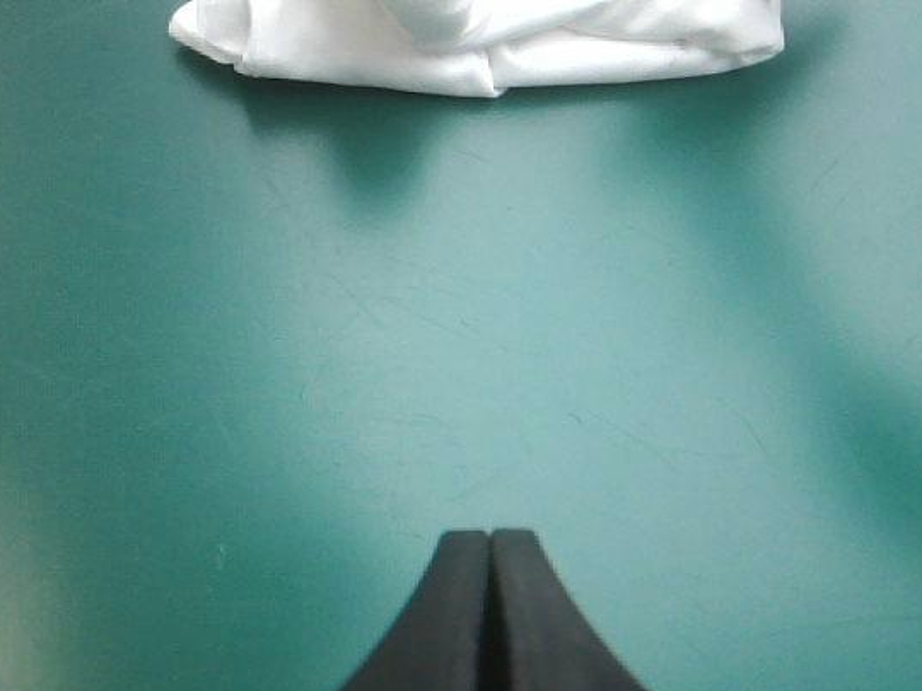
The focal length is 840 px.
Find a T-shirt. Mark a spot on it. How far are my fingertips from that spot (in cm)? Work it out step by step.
Where the fingertips would meet: at (497, 589), depth ~ 12.0 cm
T-shirt: at (477, 43), depth ~ 36.4 cm
Ahead = object depth - fingertip depth = 36.4 - 12.0 = 24.4 cm
Right of the fingertips ~ -0.5 cm
Down from the fingertips ~ -17.1 cm
Straight-line distance = sqrt(ahead**2 + right**2 + down**2) = sqrt(24.4**2 + (-0.5)**2 + (-17.1)**2) = 29.8 cm
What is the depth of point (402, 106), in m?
0.365
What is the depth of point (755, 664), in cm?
34.6
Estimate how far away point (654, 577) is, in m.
0.345
